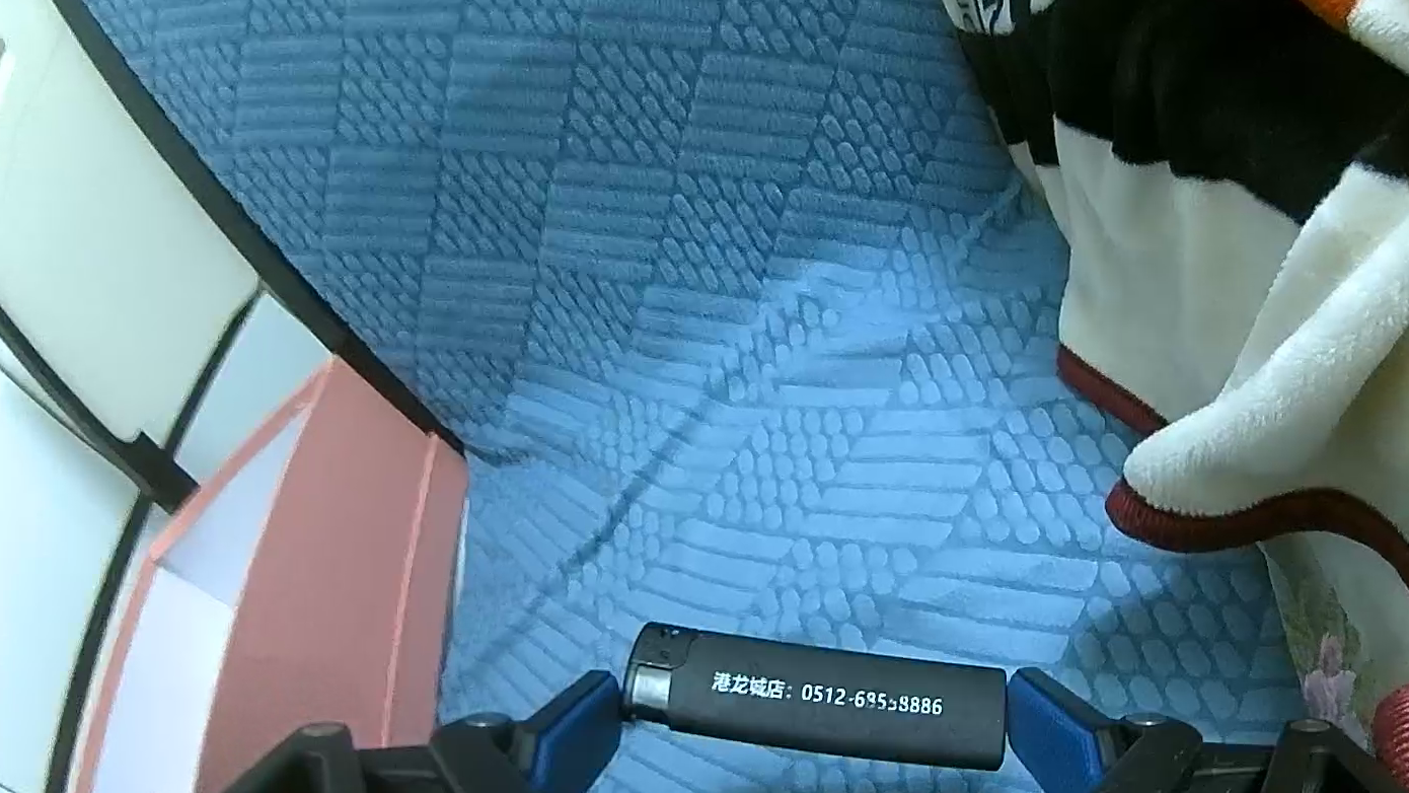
**Give me the range from the camera to the pink open box.
(1) 181 mm (2) 275 mm**
2

**Measure the straight-line distance from the black lighter @ (x=819, y=704) to the pink open box @ (x=292, y=607).
(1) 176 mm (2) 418 mm (3) 271 mm (4) 643 mm**
3

**How long do you think the black lighter is?
(1) 39 mm (2) 128 mm (3) 70 mm**
3

**Can you estimate how far the blue textured cushion @ (x=697, y=334) is from the cream fleece blanket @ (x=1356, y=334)?
(1) 671 mm (2) 80 mm (3) 331 mm (4) 163 mm**
3

